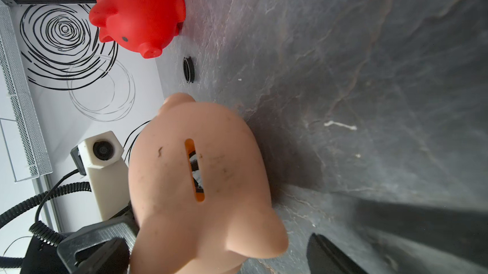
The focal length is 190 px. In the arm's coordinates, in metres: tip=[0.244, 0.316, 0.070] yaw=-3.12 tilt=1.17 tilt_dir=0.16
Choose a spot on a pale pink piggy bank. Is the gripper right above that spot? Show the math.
Pale pink piggy bank: pixel (216, 225)
Going straight down, the gripper lands at: (228, 241)
Offset right in the picture ≈ -0.007 m
Offset up in the picture ≈ 0.004 m
Picture right, in the arm's axes = (cos(yaw), sin(yaw)) = (cos(-3.12), sin(-3.12)) = (-1.000, -0.022)
Picture up, in the arm's axes = (-sin(yaw), cos(yaw)) = (0.022, -1.000)
Move = offset right * picture right + offset up * picture up = -0.007 * (-1.000, -0.022) + 0.004 * (0.022, -1.000) = (0.007, -0.004) m
Target = tip + move = (0.244, 0.316) + (0.007, -0.004) = (0.251, 0.312) m
Length of the move = sqrt(0.007^2 + (-0.004)^2) = 0.008 m
Lined up (within 0.02 m)? 0.008 < 0.02, so yes
